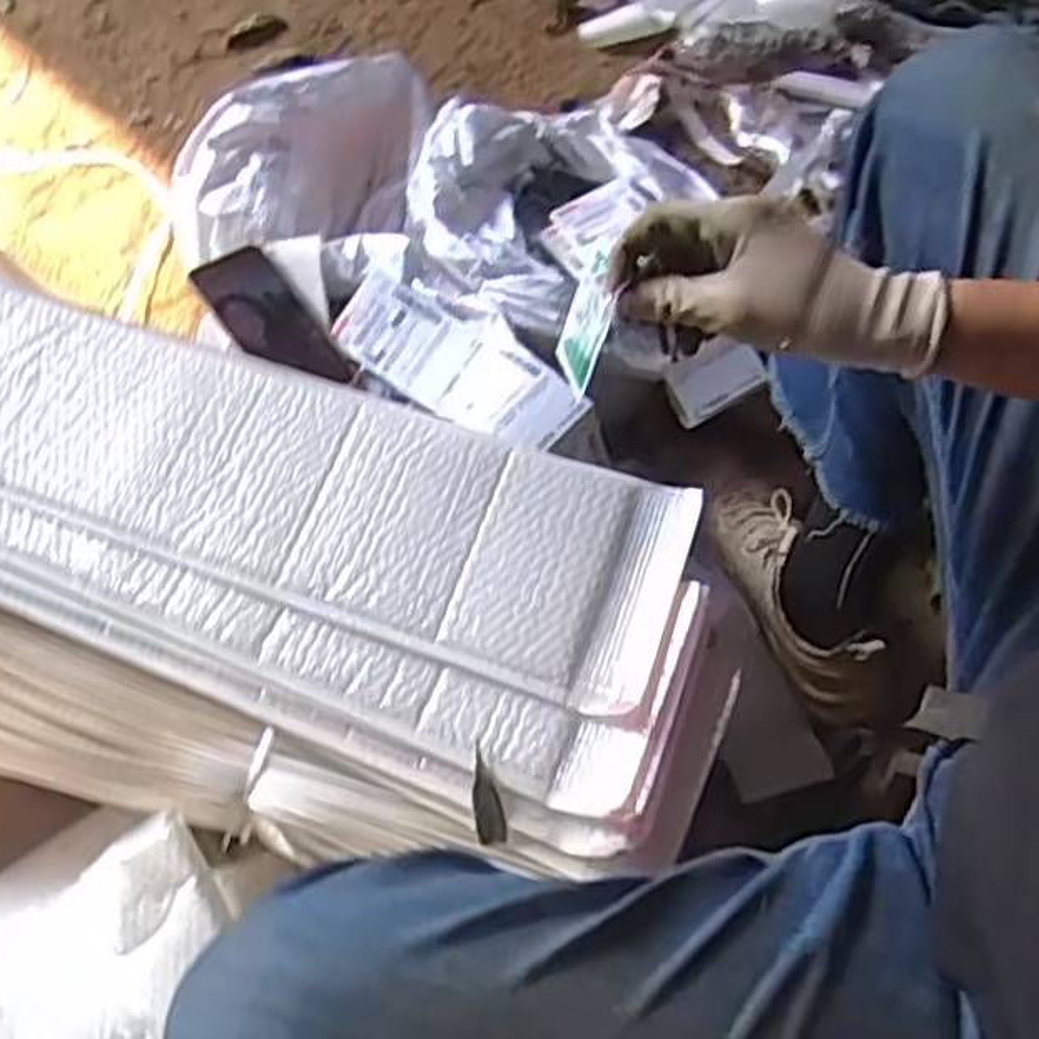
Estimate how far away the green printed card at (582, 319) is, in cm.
53.9
